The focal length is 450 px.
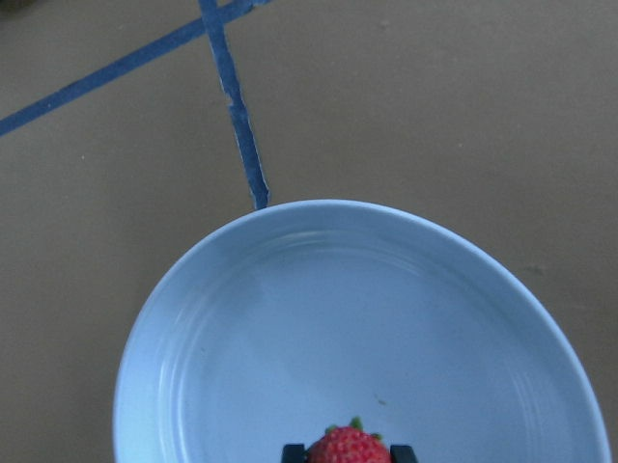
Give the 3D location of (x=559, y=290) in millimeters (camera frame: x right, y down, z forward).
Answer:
(98, 24, 175)

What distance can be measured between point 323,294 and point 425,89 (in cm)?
10.2

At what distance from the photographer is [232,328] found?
0.216 metres

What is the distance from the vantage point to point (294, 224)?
0.192m

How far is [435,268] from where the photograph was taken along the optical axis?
18.1 centimetres

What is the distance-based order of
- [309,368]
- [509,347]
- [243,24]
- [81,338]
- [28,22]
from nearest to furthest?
[509,347] < [309,368] < [243,24] < [81,338] < [28,22]

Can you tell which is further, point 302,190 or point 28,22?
point 28,22

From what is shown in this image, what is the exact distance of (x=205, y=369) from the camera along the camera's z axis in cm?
21.9

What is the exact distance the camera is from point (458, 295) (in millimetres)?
180

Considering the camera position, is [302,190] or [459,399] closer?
[459,399]

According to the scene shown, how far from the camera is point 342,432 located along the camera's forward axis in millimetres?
145

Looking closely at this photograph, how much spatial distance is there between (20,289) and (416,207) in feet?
0.762

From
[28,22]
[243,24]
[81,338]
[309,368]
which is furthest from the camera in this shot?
[28,22]

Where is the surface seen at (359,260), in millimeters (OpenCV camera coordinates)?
(22, 14, 195)

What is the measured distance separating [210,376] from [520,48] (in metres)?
0.204

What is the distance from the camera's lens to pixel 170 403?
218mm

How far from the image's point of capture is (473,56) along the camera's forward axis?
0.192 m

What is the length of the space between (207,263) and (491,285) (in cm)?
12.0

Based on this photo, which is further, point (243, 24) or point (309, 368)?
point (243, 24)

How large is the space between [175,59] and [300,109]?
0.255 ft

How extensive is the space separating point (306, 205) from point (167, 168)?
0.306 ft

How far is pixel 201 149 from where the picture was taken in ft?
0.757

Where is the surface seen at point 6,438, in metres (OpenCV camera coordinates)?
(-0.179, 0.123, 0.261)
